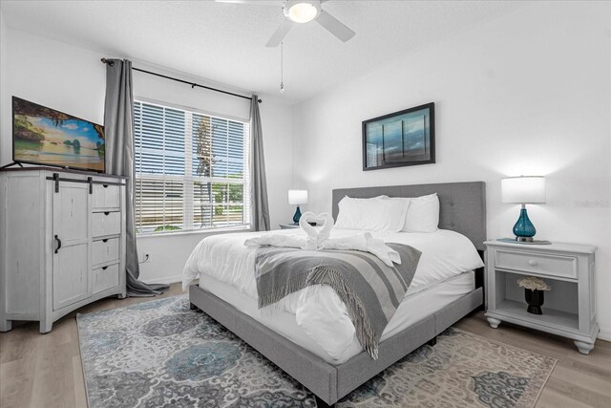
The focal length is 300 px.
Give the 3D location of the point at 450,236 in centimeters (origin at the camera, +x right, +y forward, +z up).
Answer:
(130, 268, -29)

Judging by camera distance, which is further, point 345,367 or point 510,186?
point 510,186

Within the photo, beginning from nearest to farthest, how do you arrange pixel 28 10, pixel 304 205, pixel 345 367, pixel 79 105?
1. pixel 345 367
2. pixel 28 10
3. pixel 79 105
4. pixel 304 205

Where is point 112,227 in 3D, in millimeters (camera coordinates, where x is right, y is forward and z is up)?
(-2046, 3150, -253)

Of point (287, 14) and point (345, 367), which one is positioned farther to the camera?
point (287, 14)

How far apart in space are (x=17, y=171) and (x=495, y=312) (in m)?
4.10

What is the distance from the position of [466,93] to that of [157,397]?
3.58 metres

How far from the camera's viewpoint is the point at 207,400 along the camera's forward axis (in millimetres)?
1546

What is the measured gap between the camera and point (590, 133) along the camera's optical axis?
2.33 m

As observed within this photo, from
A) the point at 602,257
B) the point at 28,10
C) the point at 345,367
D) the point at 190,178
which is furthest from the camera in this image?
the point at 190,178

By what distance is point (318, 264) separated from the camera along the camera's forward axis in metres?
1.52

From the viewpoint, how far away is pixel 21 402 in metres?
1.54

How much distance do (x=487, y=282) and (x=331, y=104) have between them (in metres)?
3.19

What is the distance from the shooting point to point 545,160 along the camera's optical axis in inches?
101

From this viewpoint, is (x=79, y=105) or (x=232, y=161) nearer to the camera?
(x=79, y=105)

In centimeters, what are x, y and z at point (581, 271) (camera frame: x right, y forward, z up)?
(189, 204, -46)

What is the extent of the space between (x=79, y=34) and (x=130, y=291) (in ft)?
9.16

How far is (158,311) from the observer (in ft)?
9.27

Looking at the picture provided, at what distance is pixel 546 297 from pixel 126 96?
476 cm

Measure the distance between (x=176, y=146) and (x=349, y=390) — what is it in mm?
3691

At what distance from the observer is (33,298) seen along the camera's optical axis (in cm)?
243

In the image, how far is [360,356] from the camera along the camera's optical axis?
1483mm

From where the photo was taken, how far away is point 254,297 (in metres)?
1.93
